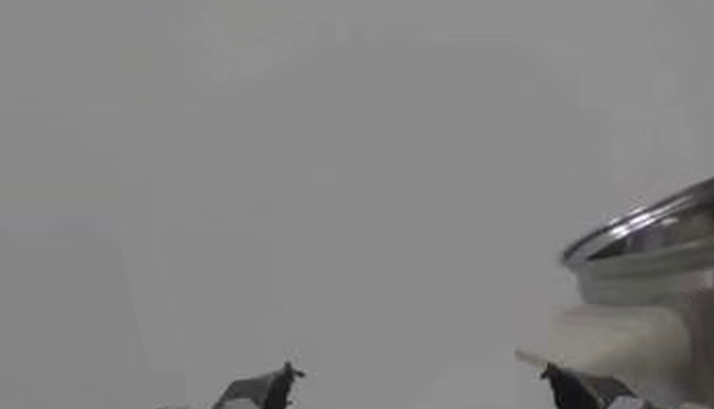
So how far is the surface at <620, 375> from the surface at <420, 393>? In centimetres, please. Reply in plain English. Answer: Between the surface at <620, 375> and the surface at <420, 393>, the distance is 42.7 centimeters.
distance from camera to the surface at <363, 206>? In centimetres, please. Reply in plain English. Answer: The camera sees the surface at <363, 206> at a depth of 66.6 centimeters.
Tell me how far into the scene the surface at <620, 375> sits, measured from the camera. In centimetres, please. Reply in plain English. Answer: From where the picture was taken, the surface at <620, 375> is about 25.7 centimeters away.
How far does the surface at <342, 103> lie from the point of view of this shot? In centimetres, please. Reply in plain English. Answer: Relative to the camera, the surface at <342, 103> sits at a depth of 66.7 centimeters.
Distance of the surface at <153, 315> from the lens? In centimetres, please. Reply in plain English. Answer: The surface at <153, 315> sits 66.8 centimeters from the camera.
